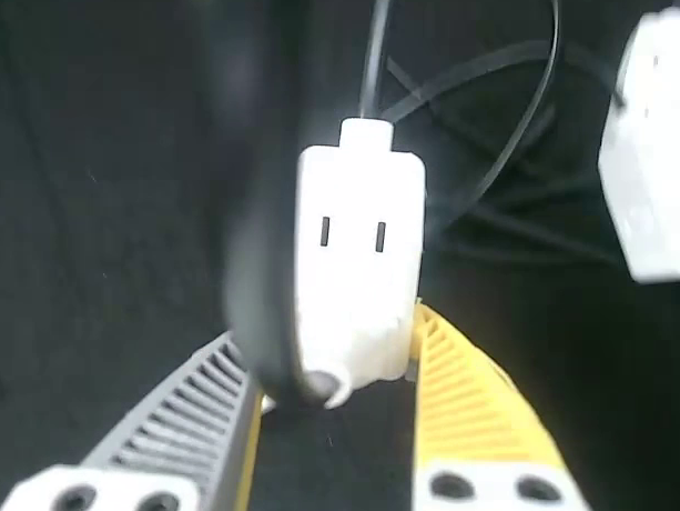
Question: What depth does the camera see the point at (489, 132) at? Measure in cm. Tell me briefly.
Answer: The point at (489, 132) appears at a camera distance of 22.6 centimeters.

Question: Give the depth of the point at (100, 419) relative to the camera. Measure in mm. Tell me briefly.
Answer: From where the picture was taken, the point at (100, 419) is about 227 millimeters away.

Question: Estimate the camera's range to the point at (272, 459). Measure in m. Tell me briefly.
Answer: From where the picture was taken, the point at (272, 459) is about 0.210 meters away.

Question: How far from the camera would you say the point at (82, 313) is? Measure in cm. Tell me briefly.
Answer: The camera sees the point at (82, 313) at a depth of 24.1 centimeters.

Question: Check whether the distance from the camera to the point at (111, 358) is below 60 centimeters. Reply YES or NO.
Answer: YES

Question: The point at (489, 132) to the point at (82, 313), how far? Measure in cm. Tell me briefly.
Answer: Taking depth into account, the point at (489, 132) and the point at (82, 313) are 20.8 centimeters apart.

